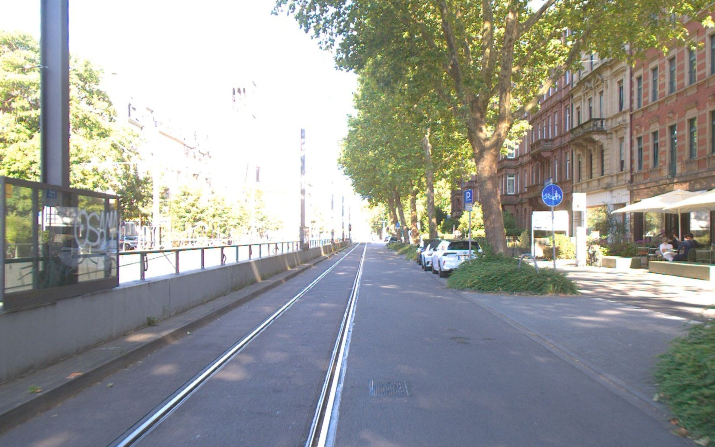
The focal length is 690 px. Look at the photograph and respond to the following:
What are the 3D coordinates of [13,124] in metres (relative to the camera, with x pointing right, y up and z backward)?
(-29.39, 8.07, -60.69)

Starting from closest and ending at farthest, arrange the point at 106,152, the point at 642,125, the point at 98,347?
the point at 98,347, the point at 642,125, the point at 106,152

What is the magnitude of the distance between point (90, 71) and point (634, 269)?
45.0m

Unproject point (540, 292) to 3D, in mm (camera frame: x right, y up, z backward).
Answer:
(4693, -1693, -17582)

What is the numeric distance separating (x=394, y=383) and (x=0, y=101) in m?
52.2

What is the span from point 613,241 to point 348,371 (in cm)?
3336

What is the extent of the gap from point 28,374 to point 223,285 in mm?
9455

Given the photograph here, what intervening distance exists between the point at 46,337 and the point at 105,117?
5630cm

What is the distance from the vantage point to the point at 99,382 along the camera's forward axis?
7.28m

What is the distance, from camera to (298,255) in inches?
1315

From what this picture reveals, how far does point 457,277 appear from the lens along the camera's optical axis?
21.7 meters

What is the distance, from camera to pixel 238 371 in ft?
25.7

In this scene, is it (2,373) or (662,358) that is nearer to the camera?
(2,373)

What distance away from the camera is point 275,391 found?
22.2ft

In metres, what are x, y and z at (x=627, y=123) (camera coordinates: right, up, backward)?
(16.96, 5.97, -42.99)

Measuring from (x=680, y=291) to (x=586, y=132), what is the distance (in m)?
31.9

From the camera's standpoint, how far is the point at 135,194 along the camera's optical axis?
209 feet

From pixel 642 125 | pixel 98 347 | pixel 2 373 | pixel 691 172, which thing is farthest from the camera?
pixel 642 125

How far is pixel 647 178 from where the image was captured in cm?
3988

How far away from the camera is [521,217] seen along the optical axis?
72644mm

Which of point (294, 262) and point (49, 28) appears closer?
point (49, 28)

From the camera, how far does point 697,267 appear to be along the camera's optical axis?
21064mm

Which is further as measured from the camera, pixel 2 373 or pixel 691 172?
pixel 691 172
